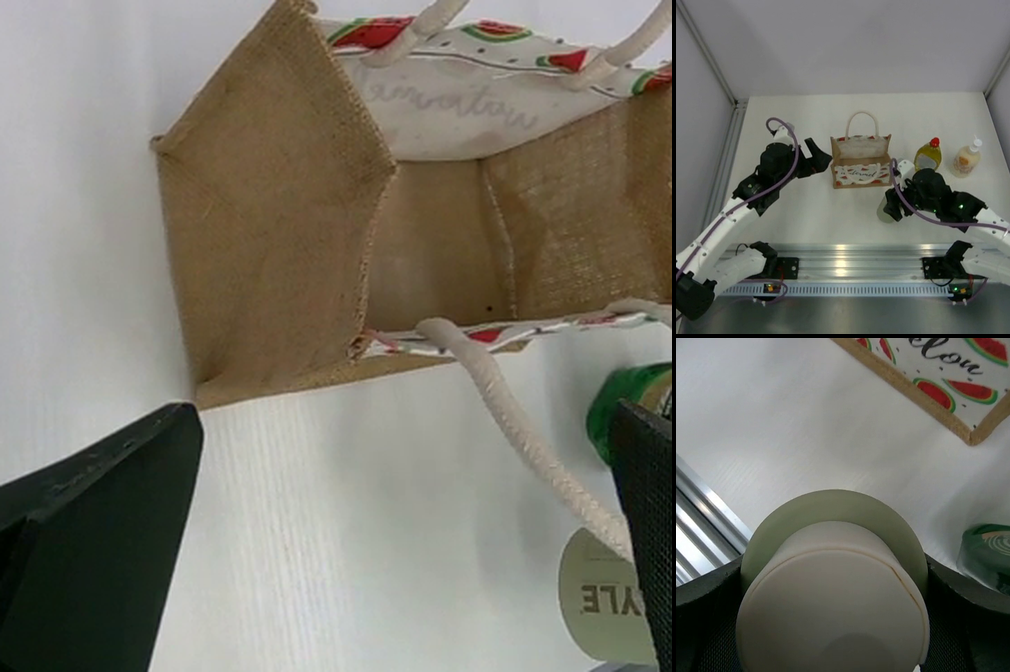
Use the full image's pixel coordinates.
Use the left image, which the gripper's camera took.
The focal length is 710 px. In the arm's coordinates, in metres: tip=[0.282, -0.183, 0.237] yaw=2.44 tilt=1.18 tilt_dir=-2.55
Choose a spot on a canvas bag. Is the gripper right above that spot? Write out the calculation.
Canvas bag: pixel (348, 220)
Going straight down, the gripper lands at: (145, 456)
Offset right in the image ≈ 0.029 m
Offset up in the image ≈ 0.077 m
Image right, in the arm's axes = (cos(yaw), sin(yaw)) = (cos(2.44), sin(2.44)) = (-0.764, 0.645)
Image up, in the arm's axes = (-sin(yaw), cos(yaw)) = (-0.645, -0.764)
Move = offset right * image right + offset up * image up = 0.029 * (-0.764, 0.645) + 0.077 * (-0.645, -0.764) = (-0.072, -0.040) m
Target = tip + move = (0.282, -0.183) + (-0.072, -0.040) = (0.210, -0.223) m
Length of the move = sqrt((-0.072)^2 + (-0.040)^2) = 0.082 m
Lined up (within 0.02 m)? 0.082 >= 0.02, so no
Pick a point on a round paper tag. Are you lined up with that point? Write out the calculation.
Round paper tag: pixel (601, 599)
Going straight down, the gripper lands at: (145, 456)
Offset right in the image ≈ 0.200 m
Offset up in the image ≈ -0.068 m
Image right, in the arm's axes = (cos(yaw), sin(yaw)) = (cos(2.44), sin(2.44)) = (-0.764, 0.645)
Image up, in the arm's axes = (-sin(yaw), cos(yaw)) = (-0.645, -0.764)
Move = offset right * image right + offset up * image up = 0.200 * (-0.764, 0.645) + (-0.068) * (-0.645, -0.764) = (-0.109, 0.181) m
Target = tip + move = (0.282, -0.183) + (-0.109, 0.181) = (0.173, -0.002) m
Length of the move = sqrt((-0.109)^2 + 0.181^2) = 0.211 m
Lined up (within 0.02 m)? 0.211 >= 0.02, so no
